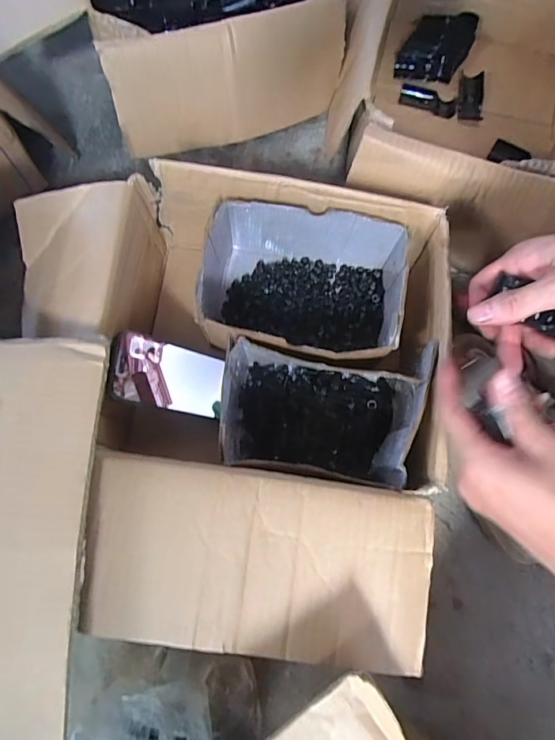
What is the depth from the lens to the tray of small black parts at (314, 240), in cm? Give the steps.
Edge pixels: (199, 279), (408, 279)
Real span parallel to the image plane ≈ 23.3 cm
Span in pixels = 408 - 199 = 209 px
Focal length ≈ 450 px
Depth = focal length · real span / span in pixels = 450 · 23.3 / 209 = 50.2 cm
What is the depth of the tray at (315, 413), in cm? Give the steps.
Edge pixels: (220, 411), (425, 411)
Real span parallel to the image plane ≈ 21.2 cm
Span in pixels = 425 - 220 = 205 px
Depth = focal length · real span / span in pixels = 450 · 21.2 / 205 = 46.5 cm
